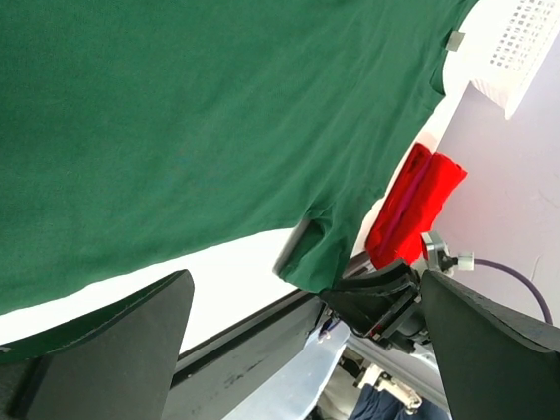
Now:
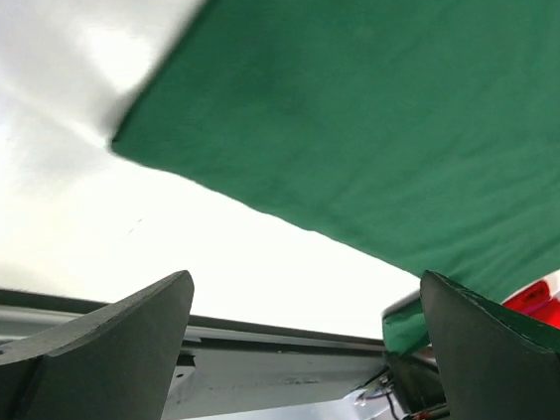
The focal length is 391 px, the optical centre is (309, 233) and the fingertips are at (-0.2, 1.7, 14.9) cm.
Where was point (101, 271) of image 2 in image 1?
out of view
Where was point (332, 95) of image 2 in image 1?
out of view
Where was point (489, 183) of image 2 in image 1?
[271, 109]
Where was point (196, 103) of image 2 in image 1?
out of view
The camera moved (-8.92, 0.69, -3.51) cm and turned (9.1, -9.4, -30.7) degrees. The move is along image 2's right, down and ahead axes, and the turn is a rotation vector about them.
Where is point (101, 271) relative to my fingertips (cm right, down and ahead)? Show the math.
In image 1: out of view, so can't triangulate
Estimated depth ≈ 20.0 cm
Right of the camera = (x - centre x) · depth / focal length = (101 - 309) · 20.0 / 391 = -10.6 cm
Down from the camera = (y - centre y) · depth / focal length = (271 - 233) · 20.0 / 391 = 1.9 cm
Offset = (right, down, depth) - fingertips = (-10.6, 1.9, 20.0) - (-0.2, 1.7, 14.9) = (-10.4, 0.2, 5.1) cm
Between the fingers? no
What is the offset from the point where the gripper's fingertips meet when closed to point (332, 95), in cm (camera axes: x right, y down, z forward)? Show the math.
In image 1: out of view, so can't triangulate
Estimated depth ≈ 17.5 cm
Right of the camera = (x - centre x) · depth / focal length = (332 - 309) · 17.5 / 391 = 1.0 cm
Down from the camera = (y - centre y) · depth / focal length = (95 - 233) · 17.5 / 391 = -6.2 cm
Offset = (right, down, depth) - fingertips = (1.0, -6.2, 17.5) - (-0.2, 1.7, 14.9) = (1.2, -7.9, 2.6) cm
Between the fingers? no
